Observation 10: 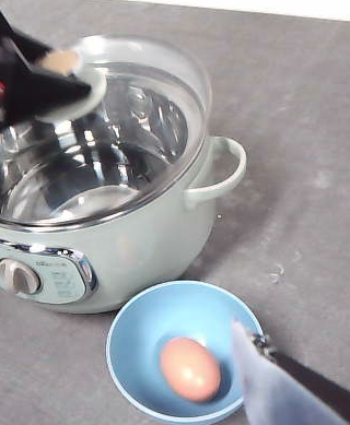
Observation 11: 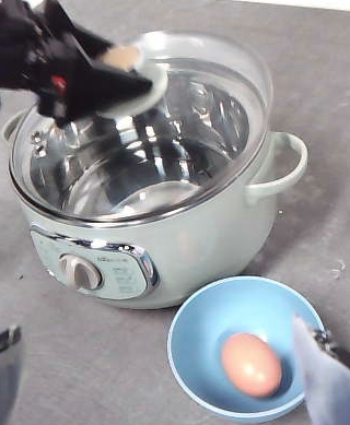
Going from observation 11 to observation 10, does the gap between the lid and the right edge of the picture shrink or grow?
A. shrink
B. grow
B. grow

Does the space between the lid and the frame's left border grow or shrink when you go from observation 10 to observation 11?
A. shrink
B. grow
B. grow

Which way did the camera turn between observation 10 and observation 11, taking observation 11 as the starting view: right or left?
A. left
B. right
B. right

